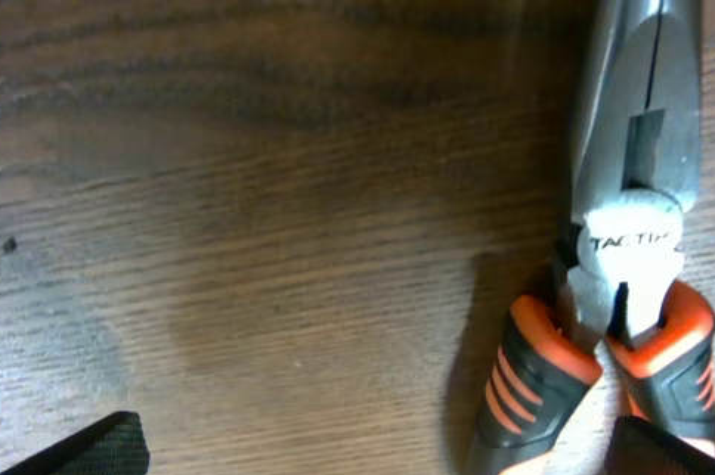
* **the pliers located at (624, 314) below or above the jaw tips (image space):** above
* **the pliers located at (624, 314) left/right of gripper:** right
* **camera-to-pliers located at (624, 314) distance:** 0.082 m
